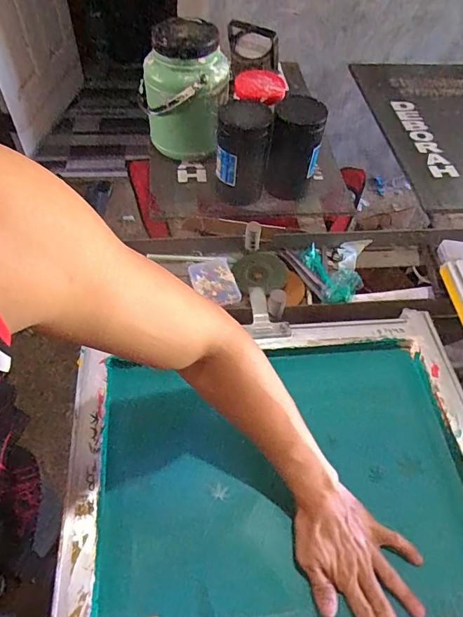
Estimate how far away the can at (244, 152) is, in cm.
80.5
